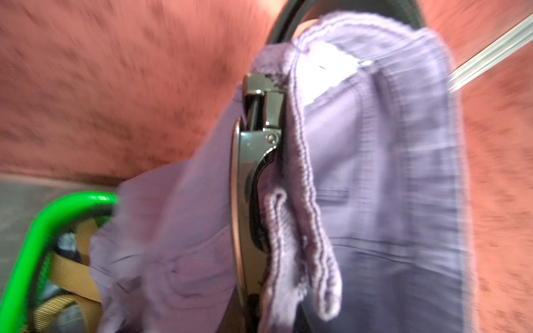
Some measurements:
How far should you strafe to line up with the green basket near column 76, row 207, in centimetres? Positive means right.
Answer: -35.6
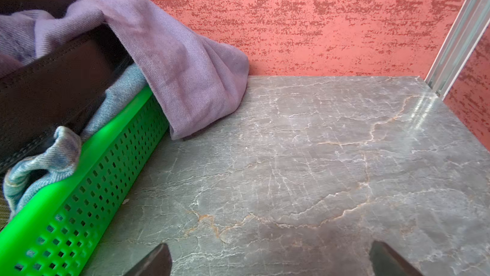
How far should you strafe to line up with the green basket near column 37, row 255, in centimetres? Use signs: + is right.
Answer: -15.8
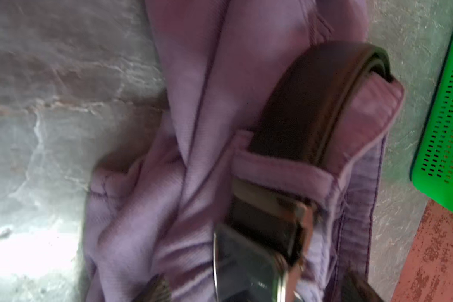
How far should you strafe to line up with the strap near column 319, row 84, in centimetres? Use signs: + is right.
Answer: 3.0
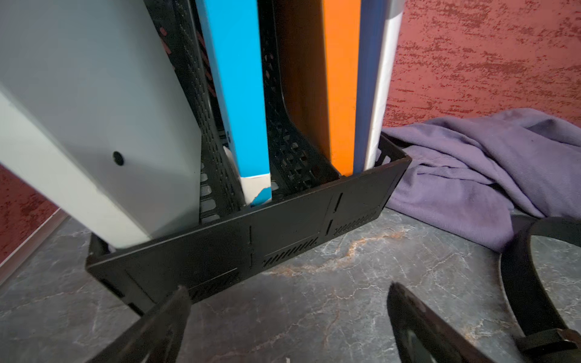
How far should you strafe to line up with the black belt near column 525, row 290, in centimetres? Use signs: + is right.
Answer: 22.0
